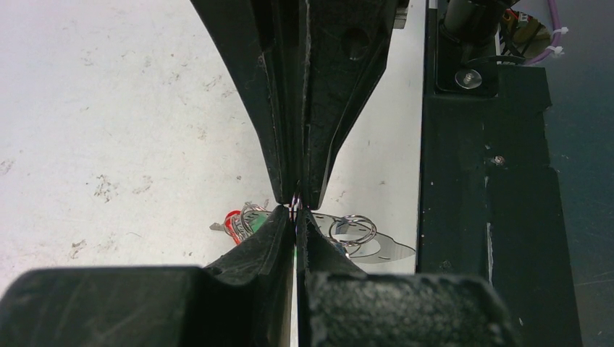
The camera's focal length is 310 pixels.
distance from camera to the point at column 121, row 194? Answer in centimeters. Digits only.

35.5

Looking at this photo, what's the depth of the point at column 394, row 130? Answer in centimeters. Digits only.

35.9

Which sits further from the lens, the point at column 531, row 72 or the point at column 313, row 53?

point at column 531, row 72

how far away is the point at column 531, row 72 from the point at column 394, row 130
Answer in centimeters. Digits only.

18.4

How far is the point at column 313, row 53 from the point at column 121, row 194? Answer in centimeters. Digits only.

34.2

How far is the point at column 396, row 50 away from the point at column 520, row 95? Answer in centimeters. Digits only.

15.6

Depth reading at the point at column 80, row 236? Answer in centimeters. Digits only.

33.9

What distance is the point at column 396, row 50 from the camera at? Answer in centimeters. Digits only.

40.6

